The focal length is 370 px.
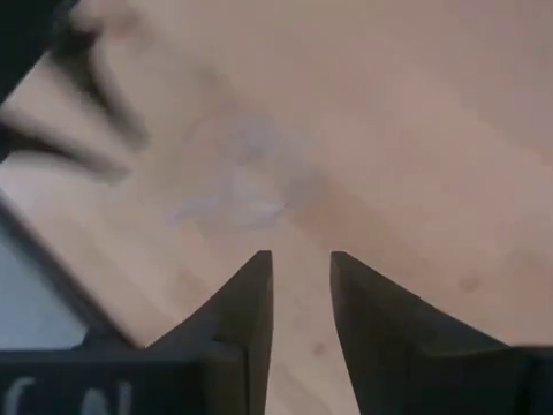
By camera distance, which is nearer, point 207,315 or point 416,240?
point 207,315

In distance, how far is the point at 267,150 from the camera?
11.03 inches

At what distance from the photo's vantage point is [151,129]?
1.006ft

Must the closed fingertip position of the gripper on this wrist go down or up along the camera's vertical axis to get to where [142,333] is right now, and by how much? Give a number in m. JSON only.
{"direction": "down", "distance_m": 0.090}

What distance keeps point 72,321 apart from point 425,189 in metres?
0.334

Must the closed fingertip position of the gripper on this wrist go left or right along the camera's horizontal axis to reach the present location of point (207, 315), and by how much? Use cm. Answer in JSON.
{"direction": "left", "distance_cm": 2.2}

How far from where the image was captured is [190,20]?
29.1 centimetres

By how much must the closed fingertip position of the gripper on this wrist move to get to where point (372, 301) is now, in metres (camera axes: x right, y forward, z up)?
(0.010, -0.033, -0.001)

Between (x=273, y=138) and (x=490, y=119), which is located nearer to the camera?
(x=490, y=119)

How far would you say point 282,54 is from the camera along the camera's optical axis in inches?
10.73

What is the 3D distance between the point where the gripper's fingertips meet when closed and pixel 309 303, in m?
0.177

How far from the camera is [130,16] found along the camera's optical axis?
0.308m

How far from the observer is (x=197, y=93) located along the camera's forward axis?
0.962ft

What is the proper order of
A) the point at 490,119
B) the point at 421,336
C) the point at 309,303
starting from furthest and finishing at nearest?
the point at 309,303, the point at 490,119, the point at 421,336

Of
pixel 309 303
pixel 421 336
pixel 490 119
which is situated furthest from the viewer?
pixel 309 303

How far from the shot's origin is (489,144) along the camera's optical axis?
0.785ft

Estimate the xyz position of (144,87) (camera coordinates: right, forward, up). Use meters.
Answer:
(-0.109, 0.307, 0.099)

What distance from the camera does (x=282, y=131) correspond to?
0.906ft

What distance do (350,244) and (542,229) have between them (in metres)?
0.119

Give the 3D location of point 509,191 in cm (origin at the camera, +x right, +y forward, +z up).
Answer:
(14.8, 23.8, 1.0)

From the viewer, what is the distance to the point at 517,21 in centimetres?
23.1

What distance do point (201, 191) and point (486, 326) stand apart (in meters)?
0.223

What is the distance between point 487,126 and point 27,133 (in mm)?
280

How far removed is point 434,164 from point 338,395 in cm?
18.0

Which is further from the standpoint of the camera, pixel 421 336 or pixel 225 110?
pixel 225 110

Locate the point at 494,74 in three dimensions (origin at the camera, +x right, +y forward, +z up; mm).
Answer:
(138, 236, 84)

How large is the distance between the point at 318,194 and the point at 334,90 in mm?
74
